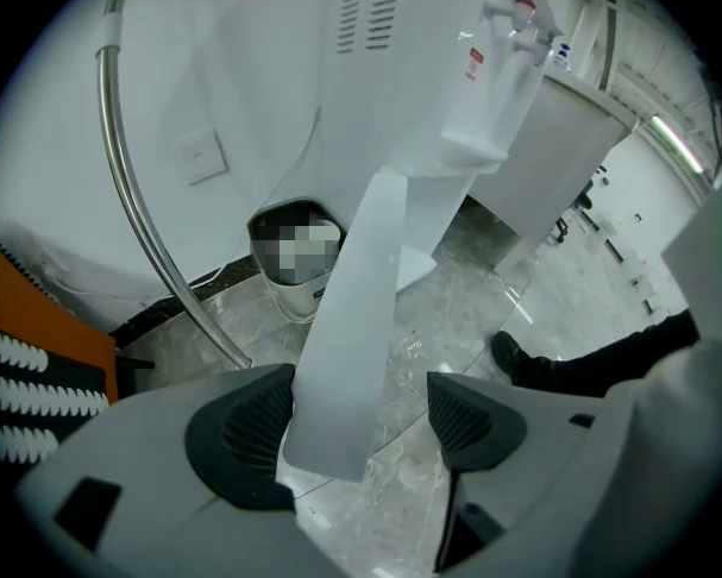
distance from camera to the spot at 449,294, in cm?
60.6 cm
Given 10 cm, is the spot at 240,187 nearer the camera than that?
Nope
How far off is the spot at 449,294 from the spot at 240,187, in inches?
27.2 in
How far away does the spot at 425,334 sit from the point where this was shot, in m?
0.517 m
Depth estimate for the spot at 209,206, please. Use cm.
30.7 cm
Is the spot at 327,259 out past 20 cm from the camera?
Yep
